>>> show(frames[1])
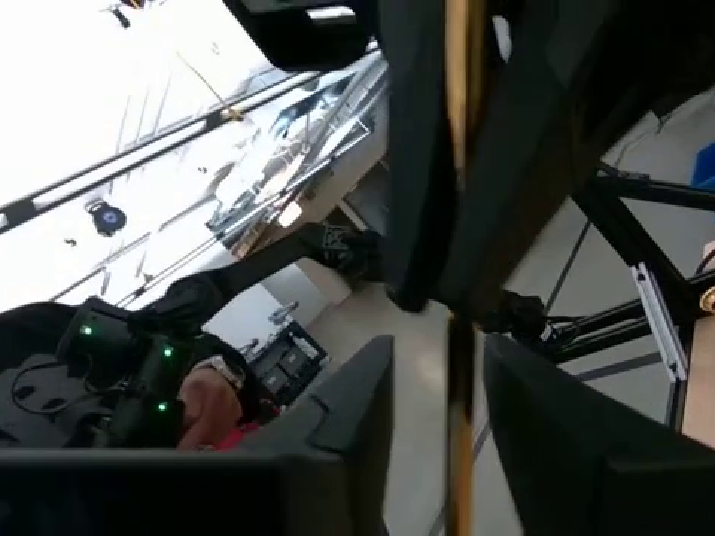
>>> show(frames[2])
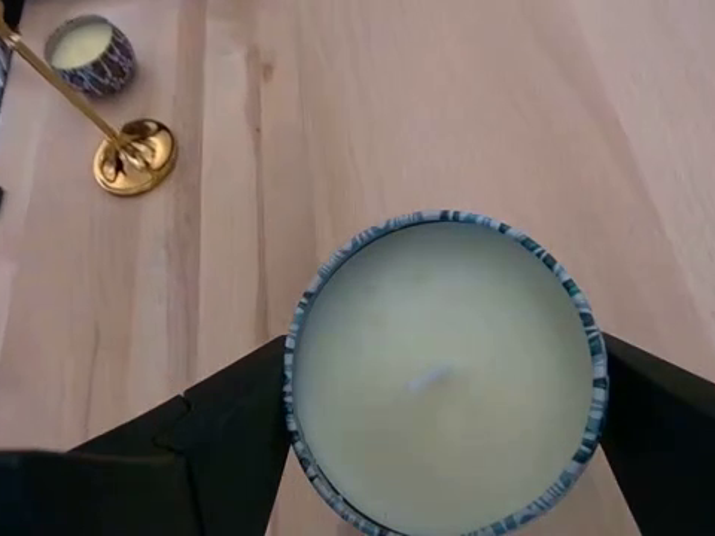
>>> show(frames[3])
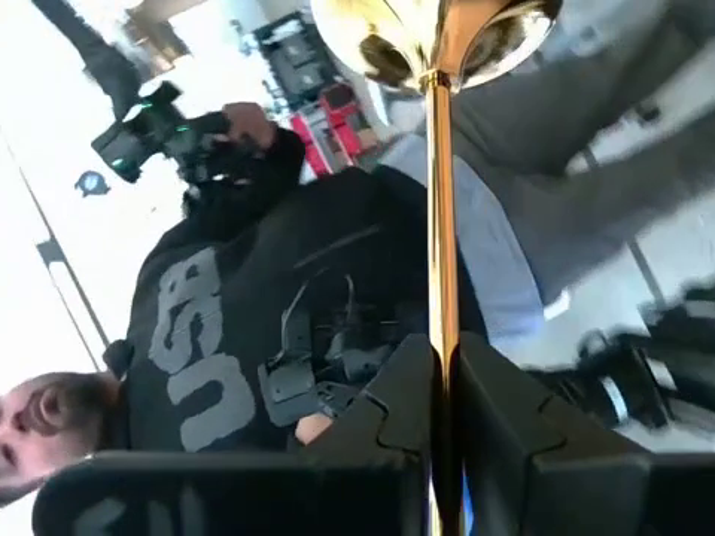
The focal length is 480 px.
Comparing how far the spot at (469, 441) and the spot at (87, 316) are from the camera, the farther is the spot at (87, 316).
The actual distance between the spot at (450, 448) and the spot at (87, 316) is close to 2.8 m.
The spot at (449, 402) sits 0.1 m from the camera.
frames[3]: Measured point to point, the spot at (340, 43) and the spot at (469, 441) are 0.1 m apart.
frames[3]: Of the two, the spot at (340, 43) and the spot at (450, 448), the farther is the spot at (340, 43).
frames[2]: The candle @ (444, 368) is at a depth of 0.1 m.
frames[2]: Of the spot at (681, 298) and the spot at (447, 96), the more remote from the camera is the spot at (447, 96).
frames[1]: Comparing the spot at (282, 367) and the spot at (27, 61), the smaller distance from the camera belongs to the spot at (27, 61).
